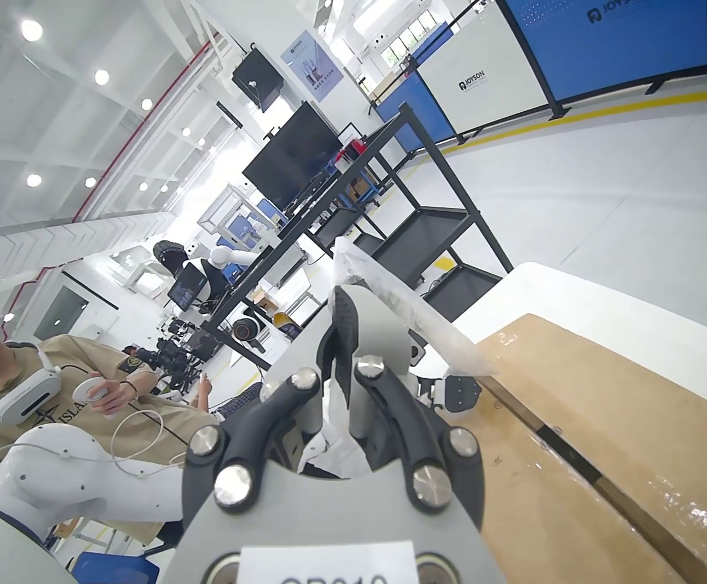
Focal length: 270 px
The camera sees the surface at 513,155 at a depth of 7.2 feet.
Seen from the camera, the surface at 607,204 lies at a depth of 4.2 feet.
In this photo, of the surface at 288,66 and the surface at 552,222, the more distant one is the surface at 288,66.
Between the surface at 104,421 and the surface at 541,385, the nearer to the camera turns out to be the surface at 541,385.
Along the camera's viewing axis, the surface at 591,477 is 0.7 feet out.
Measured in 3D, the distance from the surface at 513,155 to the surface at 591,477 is 8.7 feet.
